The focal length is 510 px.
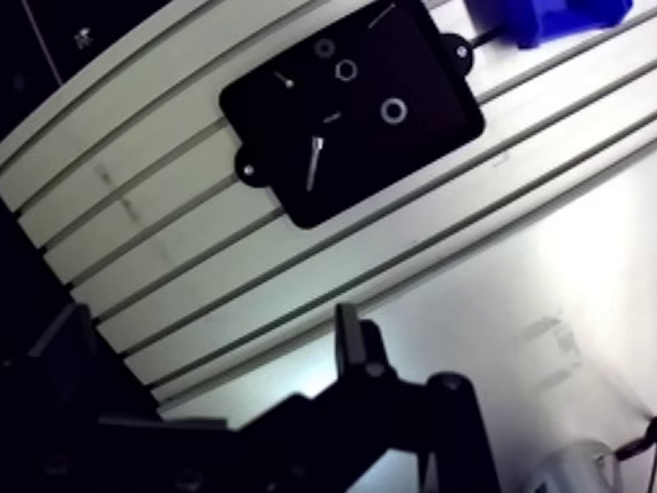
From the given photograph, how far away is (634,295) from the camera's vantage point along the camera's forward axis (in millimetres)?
500

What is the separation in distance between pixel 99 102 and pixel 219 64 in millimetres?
123

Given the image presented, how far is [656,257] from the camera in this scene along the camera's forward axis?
19.11 inches

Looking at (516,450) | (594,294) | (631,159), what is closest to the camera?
(631,159)

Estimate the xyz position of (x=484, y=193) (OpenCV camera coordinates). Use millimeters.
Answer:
(152, -52, 471)

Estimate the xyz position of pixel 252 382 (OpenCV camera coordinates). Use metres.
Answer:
(-0.082, 0.148, 0.531)

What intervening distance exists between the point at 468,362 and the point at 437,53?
319mm

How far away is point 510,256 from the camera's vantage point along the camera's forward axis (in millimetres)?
483

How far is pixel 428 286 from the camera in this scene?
0.491m

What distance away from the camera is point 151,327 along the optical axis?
518 millimetres

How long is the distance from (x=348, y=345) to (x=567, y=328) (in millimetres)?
459

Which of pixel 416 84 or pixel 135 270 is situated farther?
pixel 135 270

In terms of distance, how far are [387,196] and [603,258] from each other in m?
0.250

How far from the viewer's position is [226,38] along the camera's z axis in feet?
1.371

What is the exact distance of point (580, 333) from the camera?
513 millimetres

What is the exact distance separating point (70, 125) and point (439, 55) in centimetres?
35.7

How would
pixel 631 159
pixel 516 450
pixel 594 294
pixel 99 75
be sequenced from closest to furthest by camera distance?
pixel 99 75
pixel 631 159
pixel 594 294
pixel 516 450

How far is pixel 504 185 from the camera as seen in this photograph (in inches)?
18.42

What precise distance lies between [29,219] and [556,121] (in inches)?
21.81

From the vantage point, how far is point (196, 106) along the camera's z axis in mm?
438

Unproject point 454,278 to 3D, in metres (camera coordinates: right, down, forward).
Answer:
(0.125, 0.031, 0.488)

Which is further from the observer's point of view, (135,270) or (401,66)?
(135,270)

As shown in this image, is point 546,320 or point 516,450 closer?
point 546,320
